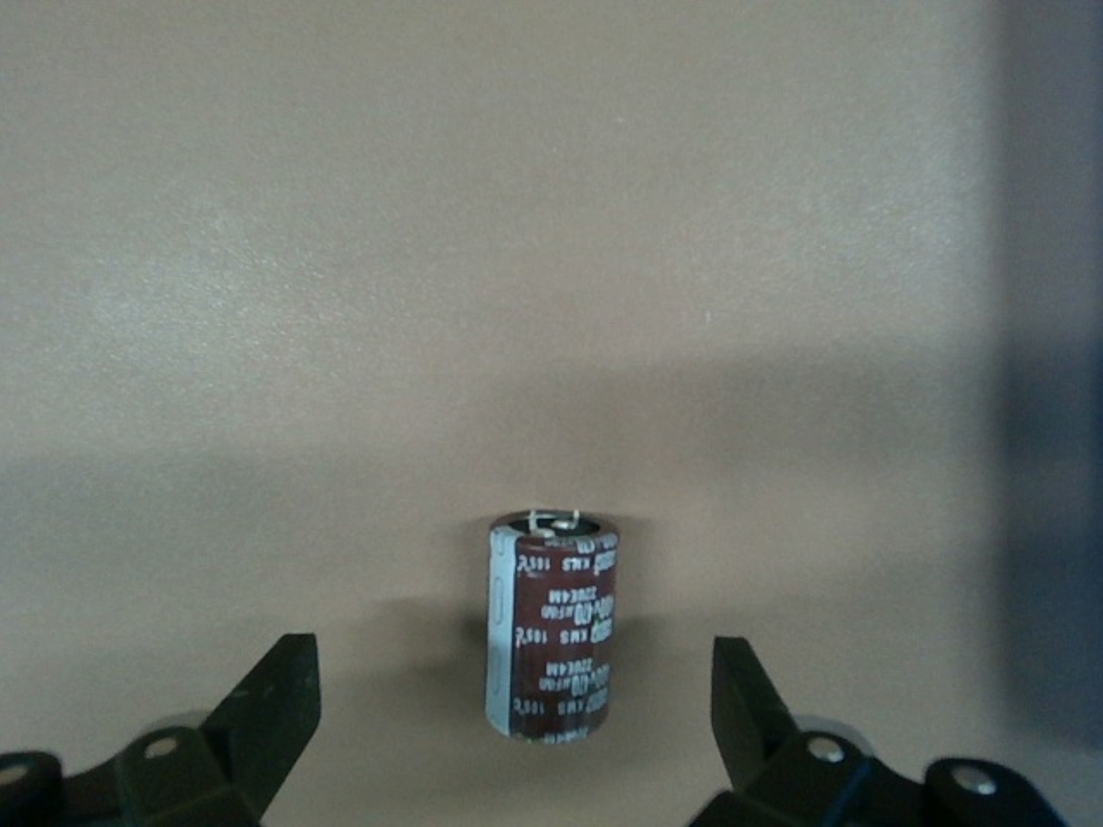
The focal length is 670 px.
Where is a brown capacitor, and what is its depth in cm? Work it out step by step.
Position in the image: (552, 624)
Edges: (544, 743), (555, 511)
Span in pixels = √((555 − 544)² + (743 − 511)²) = 232 px
True span ≈ 5.1 cm
Depth = focal length × true span ÷ span in pixels = 670 × 5.1 ÷ 232 = 14.7 cm
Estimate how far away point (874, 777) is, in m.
0.102
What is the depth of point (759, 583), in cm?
17.0
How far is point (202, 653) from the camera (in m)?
0.174
